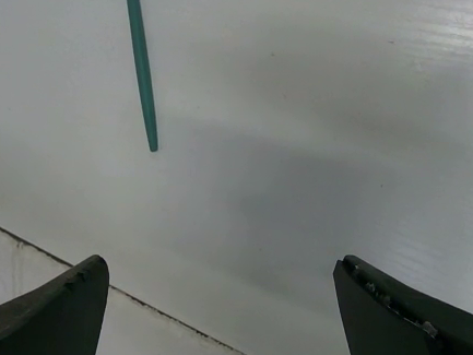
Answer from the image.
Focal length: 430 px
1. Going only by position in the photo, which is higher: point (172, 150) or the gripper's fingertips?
point (172, 150)
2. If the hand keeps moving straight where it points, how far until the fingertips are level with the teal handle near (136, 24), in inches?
7.0
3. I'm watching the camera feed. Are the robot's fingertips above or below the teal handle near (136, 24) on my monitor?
below
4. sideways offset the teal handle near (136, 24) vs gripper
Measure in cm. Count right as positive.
-5.4
